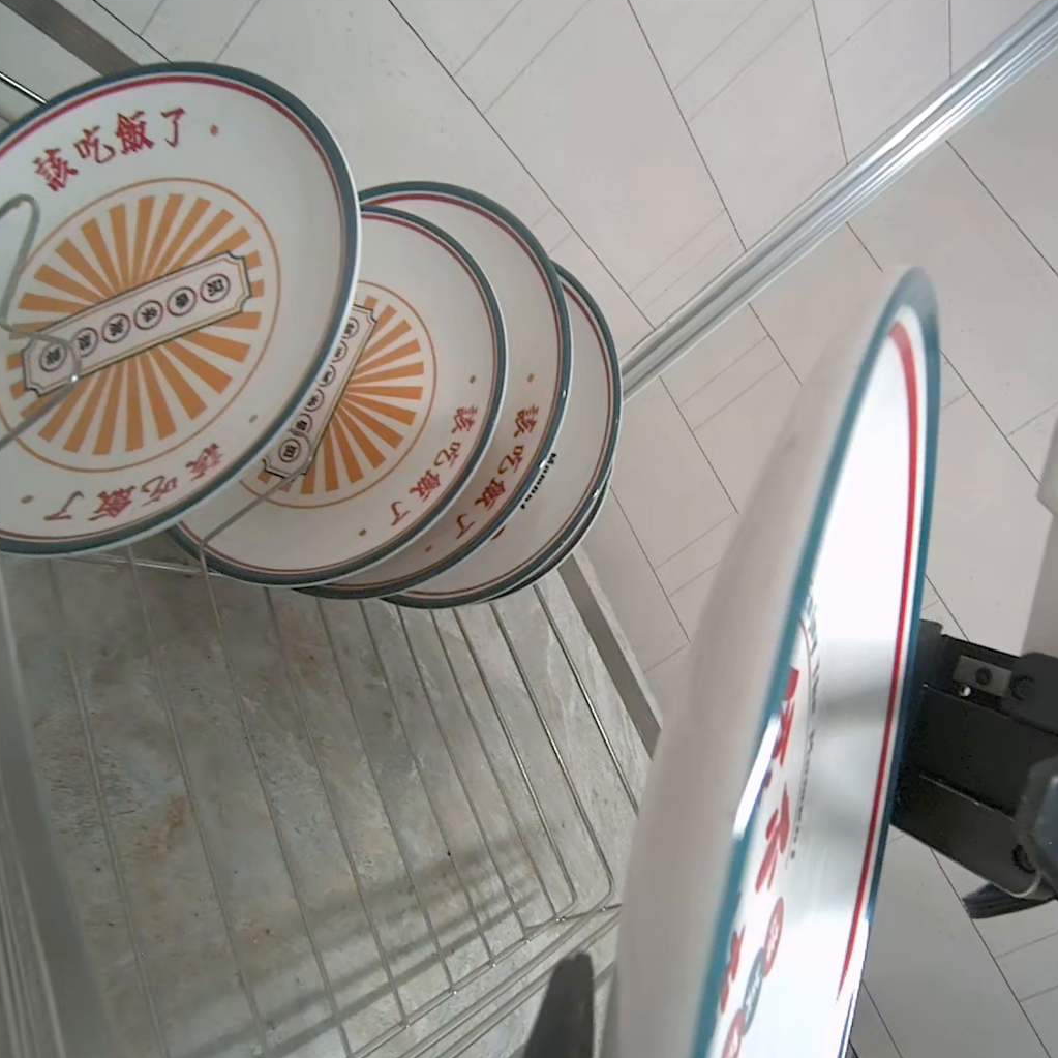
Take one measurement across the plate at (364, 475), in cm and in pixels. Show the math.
Real size: about 16.6 cm
Opposite edges: (277, 583), (469, 257)
Size in the image = sqrt((469 - 277)^2 + (583 - 257)^2) = 378 px
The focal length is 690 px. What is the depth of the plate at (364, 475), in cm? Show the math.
Depth = focal length * real size / size in the image = 690 * 16.6 / 378 = 30.3 cm
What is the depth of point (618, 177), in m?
0.66
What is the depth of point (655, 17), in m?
0.55
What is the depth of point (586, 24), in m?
0.53
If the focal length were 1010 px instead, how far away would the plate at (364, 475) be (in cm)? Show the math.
Depth = focal length * real size / size in the image = 1010 * 16.6 / 378 = 44.4 cm
